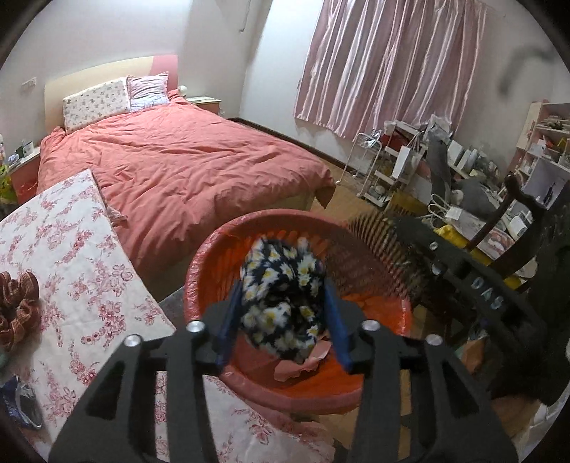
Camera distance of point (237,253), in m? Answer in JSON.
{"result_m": 0.306}
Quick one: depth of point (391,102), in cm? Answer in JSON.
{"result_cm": 162.3}
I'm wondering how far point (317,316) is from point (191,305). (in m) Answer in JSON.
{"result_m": 0.141}
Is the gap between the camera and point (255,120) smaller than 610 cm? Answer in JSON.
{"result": true}
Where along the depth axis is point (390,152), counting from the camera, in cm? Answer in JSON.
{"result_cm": 158.6}
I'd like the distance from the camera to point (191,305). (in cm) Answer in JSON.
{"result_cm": 19.3}
